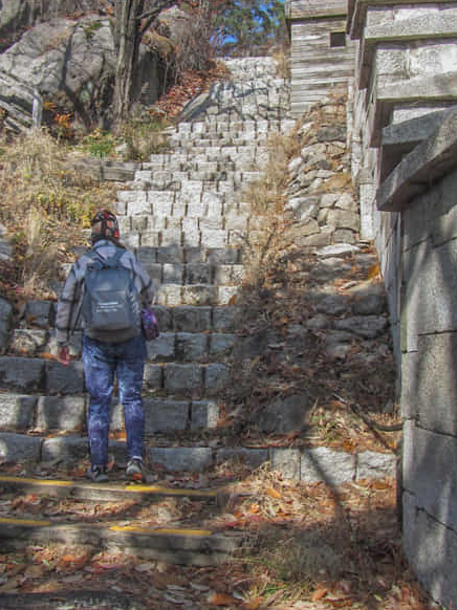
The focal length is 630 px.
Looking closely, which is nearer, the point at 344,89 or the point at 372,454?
the point at 372,454

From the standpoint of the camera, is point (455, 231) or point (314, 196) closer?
point (455, 231)

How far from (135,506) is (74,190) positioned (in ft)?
18.0

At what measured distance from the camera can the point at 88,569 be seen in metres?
3.22

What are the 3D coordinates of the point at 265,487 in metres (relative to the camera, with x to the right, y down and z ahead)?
(0.22, 1.12, 3.98)

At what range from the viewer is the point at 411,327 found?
3.17 m

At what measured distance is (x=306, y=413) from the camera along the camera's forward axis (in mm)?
4456

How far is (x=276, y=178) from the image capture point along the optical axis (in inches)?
318

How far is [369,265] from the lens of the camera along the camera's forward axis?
5.72 meters

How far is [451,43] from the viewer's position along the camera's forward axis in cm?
340

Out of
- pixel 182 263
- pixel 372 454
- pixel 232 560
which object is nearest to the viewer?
pixel 232 560

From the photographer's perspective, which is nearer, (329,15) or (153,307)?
(153,307)

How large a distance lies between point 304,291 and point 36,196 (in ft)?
12.5

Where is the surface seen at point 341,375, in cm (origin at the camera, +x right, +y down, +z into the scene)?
(81, 50, 465)

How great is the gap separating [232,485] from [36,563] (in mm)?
1273

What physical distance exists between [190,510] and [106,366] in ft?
3.50

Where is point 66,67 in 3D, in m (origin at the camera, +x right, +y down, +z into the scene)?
(-3.50, -5.13, 13.15)

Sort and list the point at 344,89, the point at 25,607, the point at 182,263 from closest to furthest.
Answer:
the point at 25,607 < the point at 182,263 < the point at 344,89

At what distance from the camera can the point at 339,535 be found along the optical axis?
3273mm

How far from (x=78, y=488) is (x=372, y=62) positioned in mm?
3196

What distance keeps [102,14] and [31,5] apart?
1.74 m

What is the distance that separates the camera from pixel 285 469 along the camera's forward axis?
4121 millimetres

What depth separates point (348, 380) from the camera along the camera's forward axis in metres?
4.59
